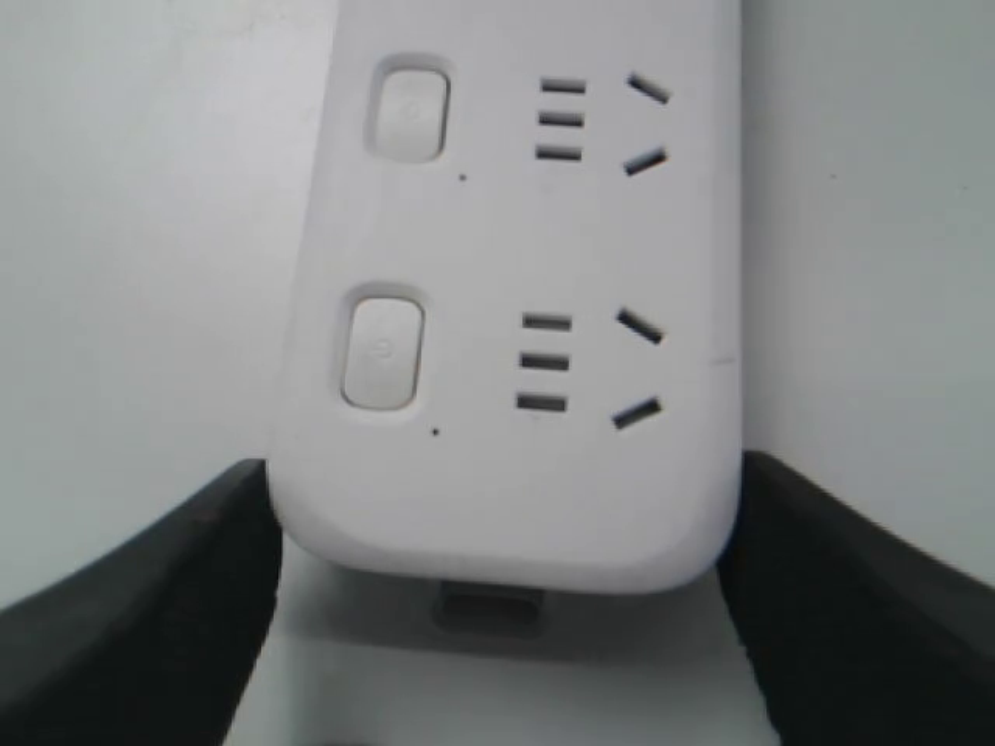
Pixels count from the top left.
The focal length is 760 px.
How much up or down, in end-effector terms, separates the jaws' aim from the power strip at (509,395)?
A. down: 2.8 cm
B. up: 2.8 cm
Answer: B. up: 2.8 cm
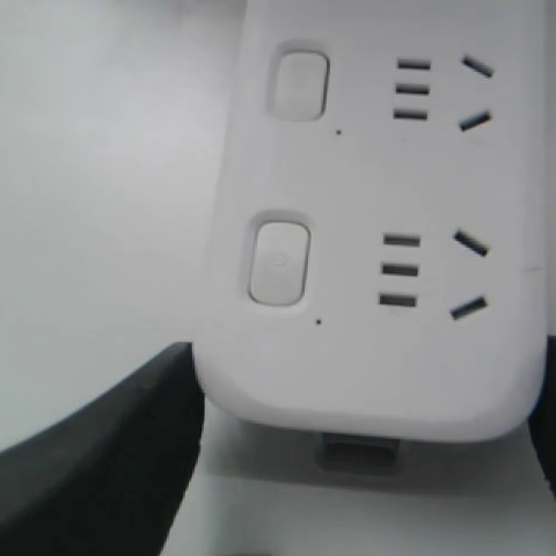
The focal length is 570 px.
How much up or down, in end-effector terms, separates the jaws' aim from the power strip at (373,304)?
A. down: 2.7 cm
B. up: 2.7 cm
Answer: B. up: 2.7 cm
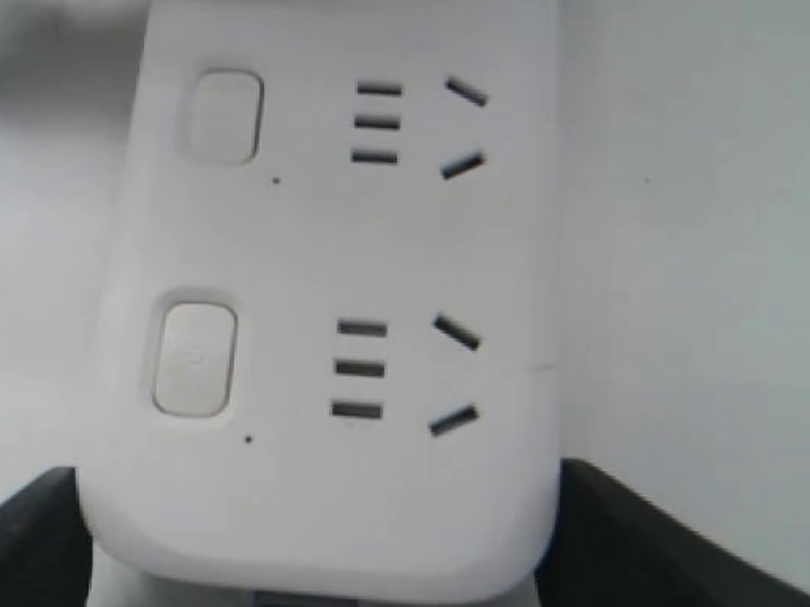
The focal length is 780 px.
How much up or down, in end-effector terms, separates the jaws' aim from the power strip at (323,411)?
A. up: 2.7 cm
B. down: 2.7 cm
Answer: A. up: 2.7 cm
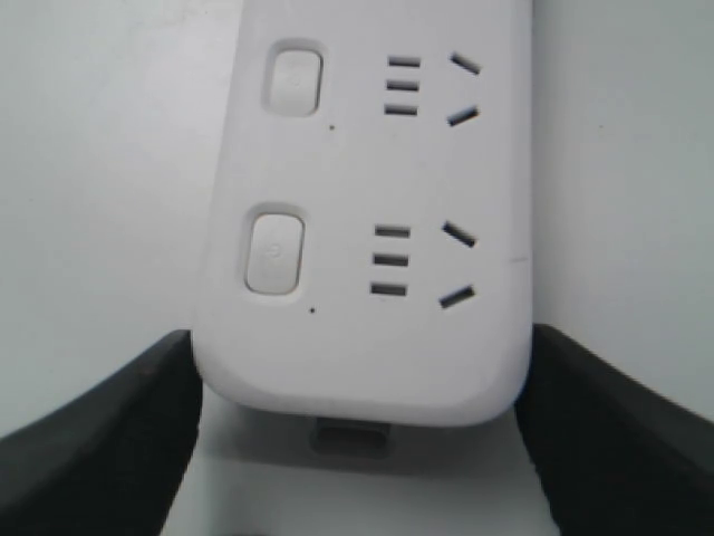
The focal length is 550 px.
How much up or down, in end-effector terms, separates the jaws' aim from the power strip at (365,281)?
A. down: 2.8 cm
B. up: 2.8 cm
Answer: B. up: 2.8 cm
